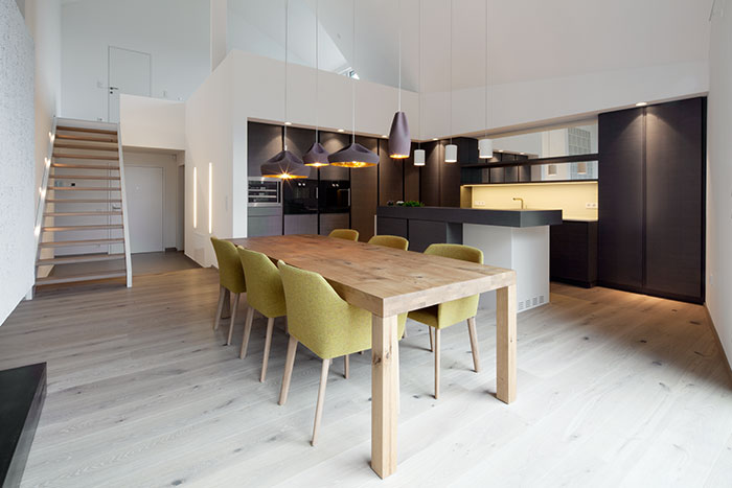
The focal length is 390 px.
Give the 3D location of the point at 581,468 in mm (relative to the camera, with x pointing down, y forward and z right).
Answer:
(962, 1678, 924)

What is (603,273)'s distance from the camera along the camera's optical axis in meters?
5.06

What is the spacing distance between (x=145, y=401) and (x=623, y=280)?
5203 mm

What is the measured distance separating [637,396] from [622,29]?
388cm

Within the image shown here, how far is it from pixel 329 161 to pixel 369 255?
3.03 ft

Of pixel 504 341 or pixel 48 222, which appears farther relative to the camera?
pixel 48 222

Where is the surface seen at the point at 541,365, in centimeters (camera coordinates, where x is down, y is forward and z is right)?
(84, 272, 121)

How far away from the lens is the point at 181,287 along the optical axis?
5.04m

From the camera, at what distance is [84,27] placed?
8.17m

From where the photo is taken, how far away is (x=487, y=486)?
1578 millimetres

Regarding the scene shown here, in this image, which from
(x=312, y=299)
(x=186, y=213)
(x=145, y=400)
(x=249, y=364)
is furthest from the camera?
(x=186, y=213)

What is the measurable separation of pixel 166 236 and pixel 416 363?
7.92 m

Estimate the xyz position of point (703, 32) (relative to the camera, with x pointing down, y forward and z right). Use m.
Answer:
(-2.06, 3.82, 3.29)

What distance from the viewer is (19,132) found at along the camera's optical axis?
7.45ft

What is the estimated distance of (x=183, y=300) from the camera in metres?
4.43

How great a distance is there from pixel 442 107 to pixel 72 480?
6670 mm

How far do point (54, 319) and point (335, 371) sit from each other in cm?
296

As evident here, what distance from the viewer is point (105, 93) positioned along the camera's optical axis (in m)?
8.44

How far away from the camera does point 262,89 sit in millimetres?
5539

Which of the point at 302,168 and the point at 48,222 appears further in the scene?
the point at 48,222

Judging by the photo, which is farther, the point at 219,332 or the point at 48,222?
the point at 48,222

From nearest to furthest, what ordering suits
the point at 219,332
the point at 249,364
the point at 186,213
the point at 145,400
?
the point at 145,400 < the point at 249,364 < the point at 219,332 < the point at 186,213

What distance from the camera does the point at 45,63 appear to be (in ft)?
18.1
